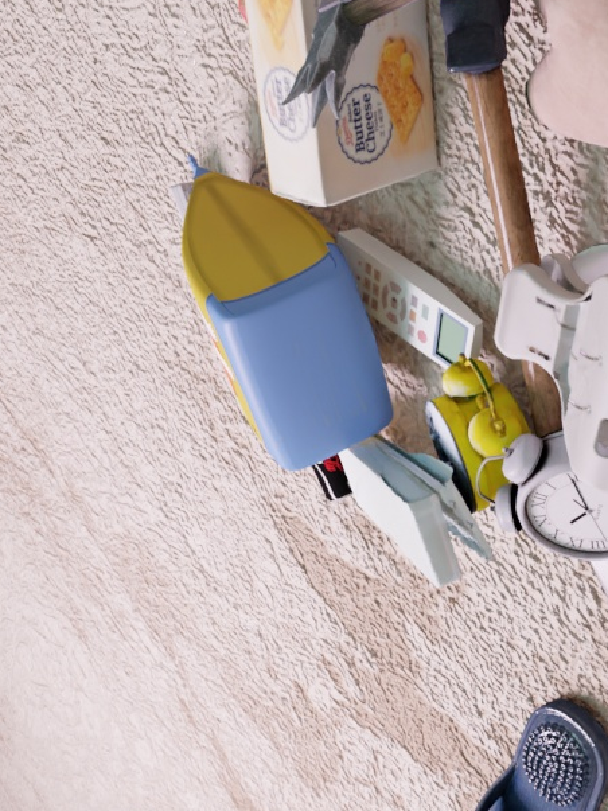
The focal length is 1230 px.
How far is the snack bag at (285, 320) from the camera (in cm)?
90.8
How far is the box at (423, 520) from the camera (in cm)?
87.9
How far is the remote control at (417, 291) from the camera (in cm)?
87.2
